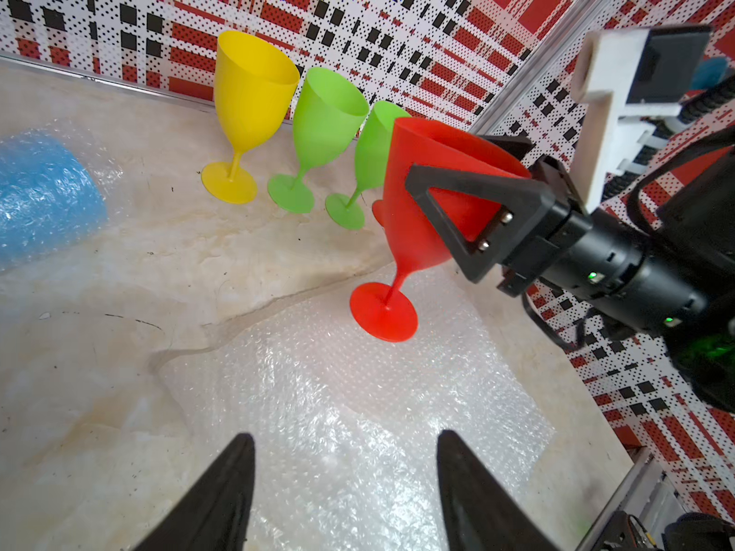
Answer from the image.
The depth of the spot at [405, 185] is 0.21 m.
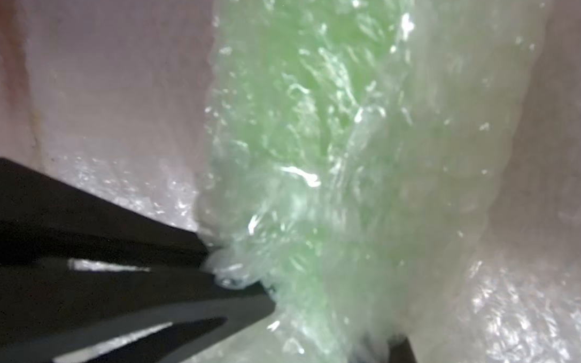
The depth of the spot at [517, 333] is 0.13 m.
